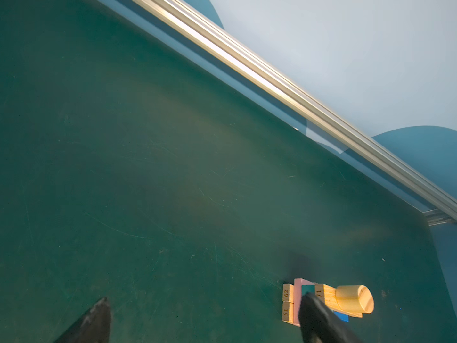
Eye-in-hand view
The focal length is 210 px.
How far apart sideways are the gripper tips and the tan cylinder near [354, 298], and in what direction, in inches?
7.5 in right
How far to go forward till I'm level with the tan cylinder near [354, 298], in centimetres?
11.6 cm
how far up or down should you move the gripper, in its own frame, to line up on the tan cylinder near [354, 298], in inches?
6.2 in down
